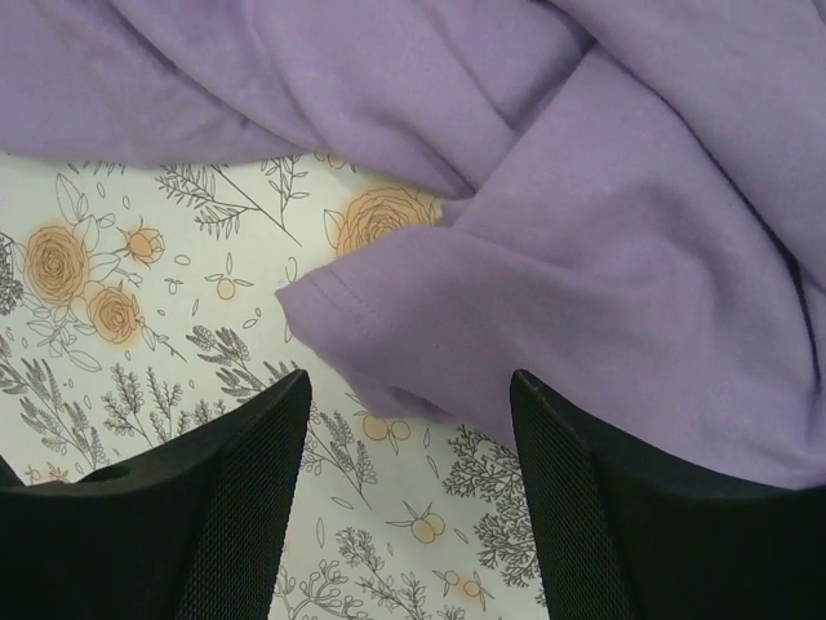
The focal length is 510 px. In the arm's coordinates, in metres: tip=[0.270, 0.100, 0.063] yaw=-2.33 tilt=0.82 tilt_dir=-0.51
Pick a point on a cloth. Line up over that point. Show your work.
Cloth: pixel (626, 149)
Where the gripper would land: (422, 370)
Offset right in the picture ≈ 0.059 m
Offset up in the picture ≈ 0.067 m
Picture right, in the arm's axes = (cos(yaw), sin(yaw)) = (cos(-2.33), sin(-2.33)) = (-0.688, -0.725)
Picture up, in the arm's axes = (-sin(yaw), cos(yaw)) = (0.725, -0.688)
Move = offset right · picture right + offset up · picture up = 0.059 · (-0.688, -0.725) + 0.067 · (0.725, -0.688) = (0.008, -0.089) m
New position = tip + move = (0.270, 0.100) + (0.008, -0.089) = (0.278, 0.011) m
Distance to move = √(0.008² + (-0.089)²) = 0.089 m
Lined up before moving (within 0.02 m)? 0.089 ≥ 0.02, so no
